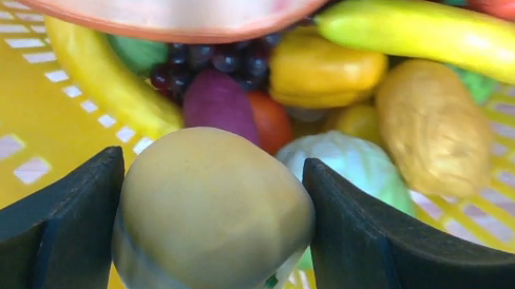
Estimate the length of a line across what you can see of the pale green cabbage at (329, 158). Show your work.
Real size ≈ 7.6 cm
Opposite edges: (288, 145), (404, 182)
Apparent size = √((404 − 288)² + (182 − 145)²) = 122 px
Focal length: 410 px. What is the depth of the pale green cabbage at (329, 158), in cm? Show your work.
Depth = focal length × real size / apparent size = 410 × 7.6 / 122 = 25.5 cm
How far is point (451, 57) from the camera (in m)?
0.25
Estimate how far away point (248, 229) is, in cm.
10.8
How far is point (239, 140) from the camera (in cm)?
13.0
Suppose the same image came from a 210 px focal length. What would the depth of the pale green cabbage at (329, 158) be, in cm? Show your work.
Depth = focal length × real size / apparent size = 210 × 7.6 / 122 = 13.1 cm
